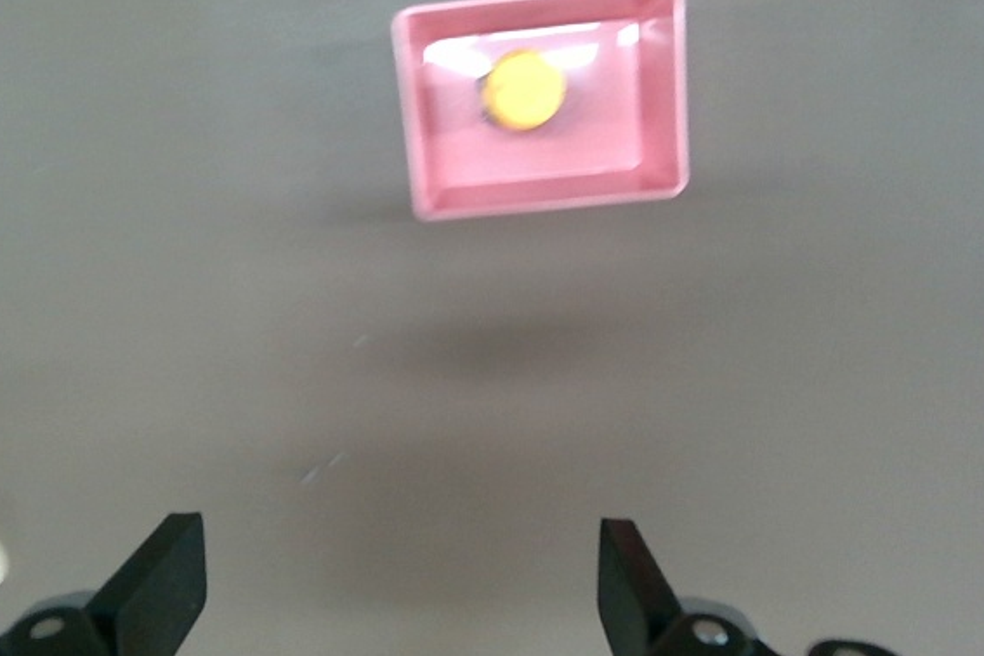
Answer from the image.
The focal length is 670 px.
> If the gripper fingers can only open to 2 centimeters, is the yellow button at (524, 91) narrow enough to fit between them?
no
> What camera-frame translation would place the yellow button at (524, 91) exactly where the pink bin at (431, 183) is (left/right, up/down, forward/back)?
4.9 centimeters to the left, 3.5 centimeters down and 7.2 centimeters forward
